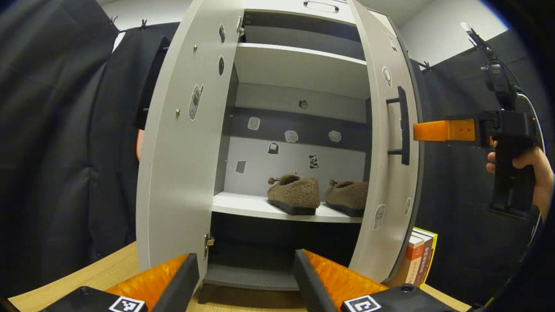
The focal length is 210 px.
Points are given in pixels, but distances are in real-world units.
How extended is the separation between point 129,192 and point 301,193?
2.943ft

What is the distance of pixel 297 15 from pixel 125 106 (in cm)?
90.2

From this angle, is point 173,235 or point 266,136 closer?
point 173,235

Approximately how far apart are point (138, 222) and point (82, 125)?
0.906 m

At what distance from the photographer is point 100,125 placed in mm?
712

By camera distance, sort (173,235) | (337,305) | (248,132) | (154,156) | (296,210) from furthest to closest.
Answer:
(248,132)
(296,210)
(173,235)
(154,156)
(337,305)

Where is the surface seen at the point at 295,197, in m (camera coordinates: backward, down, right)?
(-0.411, 0.096, 0.039)

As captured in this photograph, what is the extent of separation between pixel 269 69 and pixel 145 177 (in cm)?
56.4

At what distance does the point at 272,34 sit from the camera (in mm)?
613

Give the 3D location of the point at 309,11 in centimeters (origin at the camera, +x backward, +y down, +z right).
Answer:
(-49.3, -51.0, 12.3)

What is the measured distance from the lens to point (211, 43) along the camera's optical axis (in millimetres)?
278

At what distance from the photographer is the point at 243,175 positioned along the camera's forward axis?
73.7 cm

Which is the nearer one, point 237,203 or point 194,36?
point 194,36

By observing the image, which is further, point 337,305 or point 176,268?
point 176,268

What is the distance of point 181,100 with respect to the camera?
215 millimetres

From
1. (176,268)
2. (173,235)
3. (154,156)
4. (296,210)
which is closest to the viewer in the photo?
(176,268)

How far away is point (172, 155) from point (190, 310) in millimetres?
528

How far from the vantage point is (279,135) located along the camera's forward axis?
75.0 cm

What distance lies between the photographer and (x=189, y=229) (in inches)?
11.41

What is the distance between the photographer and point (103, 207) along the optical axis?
72.2 cm

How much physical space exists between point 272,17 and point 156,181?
2.085 ft

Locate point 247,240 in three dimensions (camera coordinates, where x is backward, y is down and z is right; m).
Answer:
(-0.715, 0.365, -0.105)

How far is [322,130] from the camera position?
76.5cm
